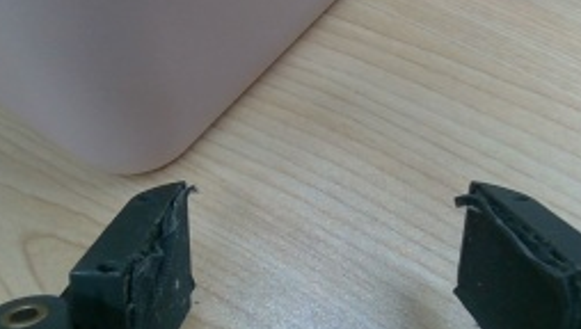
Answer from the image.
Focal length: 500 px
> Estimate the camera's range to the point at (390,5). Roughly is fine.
18 cm or so.
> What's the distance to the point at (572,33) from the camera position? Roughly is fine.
I'd say 17 cm.
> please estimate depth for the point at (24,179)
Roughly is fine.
The point at (24,179) sits about 14 cm away.
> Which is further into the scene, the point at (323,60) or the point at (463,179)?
The point at (323,60) is more distant.
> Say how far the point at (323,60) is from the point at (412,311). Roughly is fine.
They're about 9 cm apart.
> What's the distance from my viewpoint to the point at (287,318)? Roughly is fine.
It's about 12 cm away.
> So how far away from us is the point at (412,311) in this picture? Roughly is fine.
Close to 12 cm.
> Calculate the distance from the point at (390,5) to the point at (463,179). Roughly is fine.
approx 7 cm
